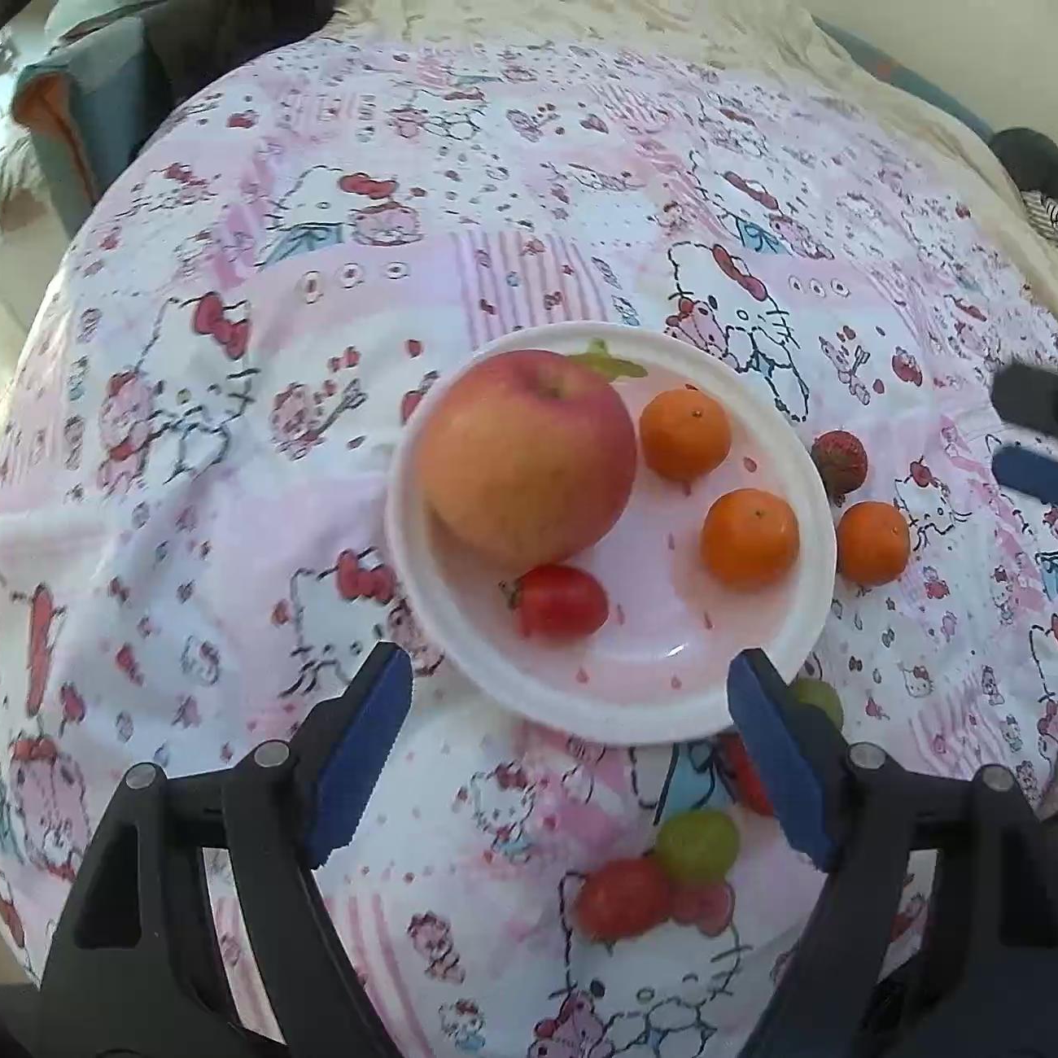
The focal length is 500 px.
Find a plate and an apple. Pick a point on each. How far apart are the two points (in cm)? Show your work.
Plate: at (644, 681), depth ≈ 19.1 cm
Apple: at (526, 453), depth ≈ 15.3 cm
Gap across the image ≈ 9.5 cm
Depth gap = 19.1 - 15.3 = 3.8 cm
Distance = √(gap across the image² + depth gap²) = √(9.5² + 3.8²) = 10.2 cm
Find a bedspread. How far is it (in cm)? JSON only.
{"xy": [173, 570], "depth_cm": 15.5}
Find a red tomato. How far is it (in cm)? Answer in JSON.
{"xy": [626, 898], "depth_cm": 13.2}
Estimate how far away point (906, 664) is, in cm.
21.2
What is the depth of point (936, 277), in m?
0.375
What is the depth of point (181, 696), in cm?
14.0
